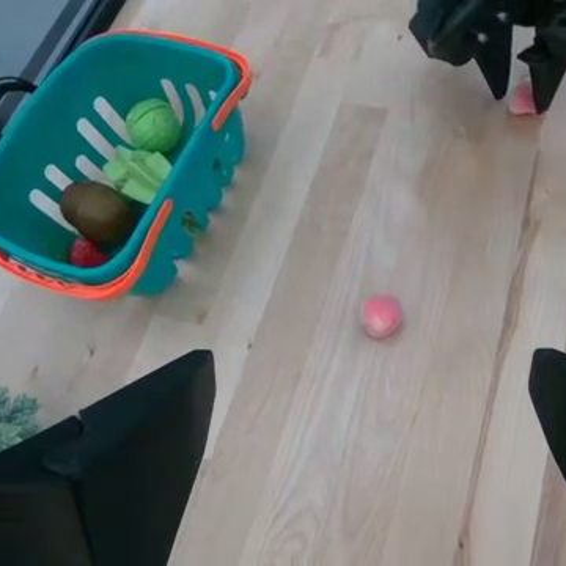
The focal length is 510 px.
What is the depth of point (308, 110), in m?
0.496
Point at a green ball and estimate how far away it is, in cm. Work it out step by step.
Pixel: (154, 124)
Endpoints: (126, 125), (180, 125)
Span in the image = 180 - 126 = 54 px
Real span: about 4.8 cm
Depth = focal length * real span / span in the image = 510 * 4.8 / 54 = 45.3 cm
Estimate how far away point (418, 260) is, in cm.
42.4
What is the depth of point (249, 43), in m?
0.542
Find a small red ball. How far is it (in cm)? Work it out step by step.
Pixel: (381, 308)
Endpoints: (382, 294), (382, 338)
Span in the image = 338 - 294 = 44 px
Real span: about 3.4 cm
Depth = focal length * real span / span in the image = 510 * 3.4 / 44 = 39.4 cm
